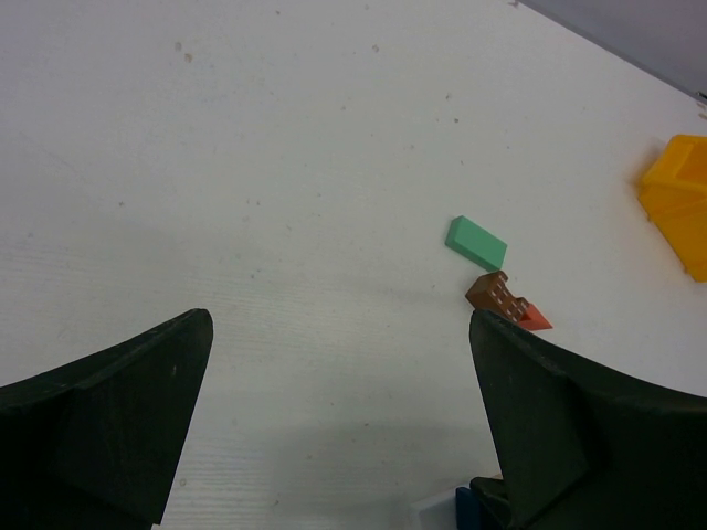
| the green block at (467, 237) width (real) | 33 mm |
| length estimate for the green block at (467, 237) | 64 mm |
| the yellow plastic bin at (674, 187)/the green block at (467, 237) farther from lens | the yellow plastic bin |
